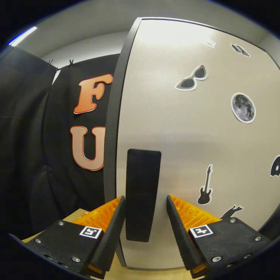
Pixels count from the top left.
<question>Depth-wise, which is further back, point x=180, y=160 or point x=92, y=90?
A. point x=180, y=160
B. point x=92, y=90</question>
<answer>B.</answer>
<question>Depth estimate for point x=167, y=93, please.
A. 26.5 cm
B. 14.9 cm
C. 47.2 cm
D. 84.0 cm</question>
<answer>B.</answer>
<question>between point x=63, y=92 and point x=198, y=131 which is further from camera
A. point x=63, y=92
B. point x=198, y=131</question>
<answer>A.</answer>
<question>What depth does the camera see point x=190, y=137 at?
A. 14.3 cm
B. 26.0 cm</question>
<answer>A.</answer>
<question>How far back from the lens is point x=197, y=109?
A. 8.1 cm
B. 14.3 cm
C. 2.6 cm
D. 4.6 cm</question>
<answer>B.</answer>
